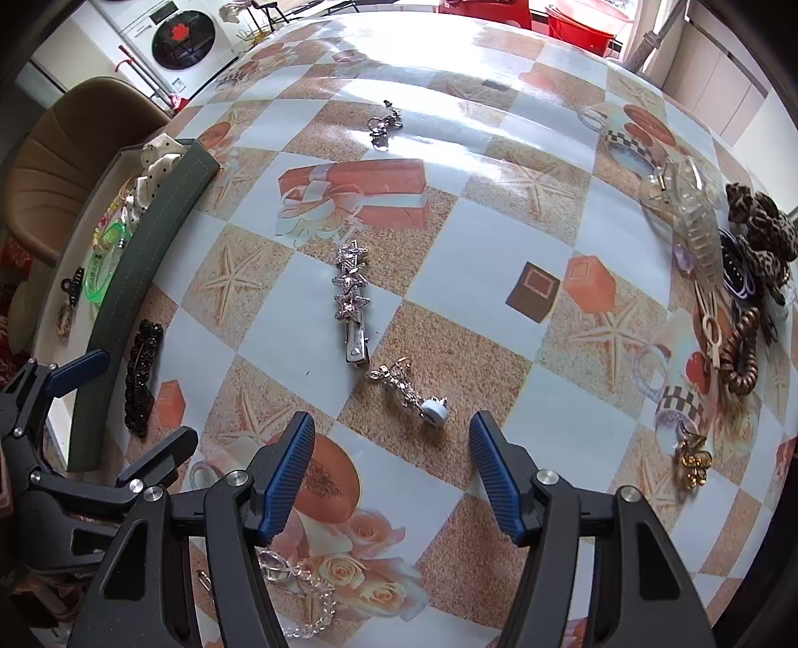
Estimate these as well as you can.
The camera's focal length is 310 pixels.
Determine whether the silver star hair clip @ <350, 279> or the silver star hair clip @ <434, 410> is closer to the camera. silver star hair clip @ <434, 410>
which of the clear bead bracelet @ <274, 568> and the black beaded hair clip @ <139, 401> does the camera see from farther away black beaded hair clip
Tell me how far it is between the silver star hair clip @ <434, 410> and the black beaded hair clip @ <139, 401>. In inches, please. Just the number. 7.5
